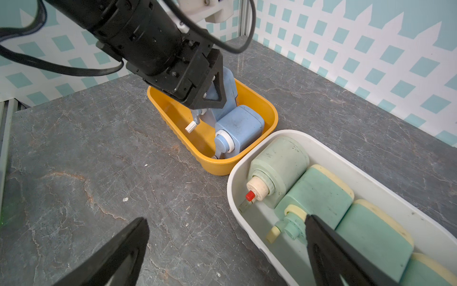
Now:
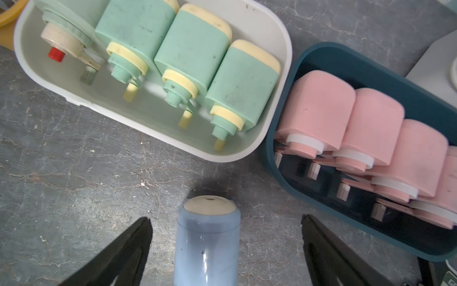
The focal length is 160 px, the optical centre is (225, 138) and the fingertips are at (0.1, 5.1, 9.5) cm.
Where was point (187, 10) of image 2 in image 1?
[369, 208]
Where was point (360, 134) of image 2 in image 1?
out of view
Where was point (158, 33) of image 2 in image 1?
[340, 217]
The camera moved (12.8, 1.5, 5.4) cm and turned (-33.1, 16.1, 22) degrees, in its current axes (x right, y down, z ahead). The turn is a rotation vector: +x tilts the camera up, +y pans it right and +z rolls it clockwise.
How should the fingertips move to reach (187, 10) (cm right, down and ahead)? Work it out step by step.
Match in image 1: (369, 208)
Lens distortion: small
Corrected for the turn = (369, 208) rotated by (33.1, -16.1, -22) degrees = (300, 68)
Shift in x = 300 - 187 = 113 px
Pixels from centre = 300 - 225 = 75 px
Depth = (focal length * move right - pixels from centre * move ahead) / shift = (160 * 12.8 - 75 * 5.4) / 113 = (2048 - 405) / 113 = 1643 / 113 = 14.5 cm
Right of the camera ≈ -3.4 cm
Down from the camera ≈ -10.8 cm
From the fingertips = (right, down, depth) - fingertips = (-3.4, -10.8, 14.5) - (0.1, 5.1, 9.5) = (-3.5, -15.9, 5.0) cm
If I closed now, would that point be between the fingertips? no
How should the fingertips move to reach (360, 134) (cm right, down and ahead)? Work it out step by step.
Match in image 1: out of view, so can't triangulate
Depth by eye ≈ 15.4 cm
Right of the camera = (x - centre x) * depth / focal length = (360 - 225) * 15.4 / 160 = 13.0 cm
Down from the camera = (y - centre y) * depth / focal length = (134 - 138) * 15.4 / 160 = -0.4 cm
From the fingertips = (right, down, depth) - fingertips = (13.0, -0.4, 15.4) - (0.1, 5.1, 9.5) = (12.9, -5.5, 5.9) cm
If I closed now, would that point be between the fingertips? no
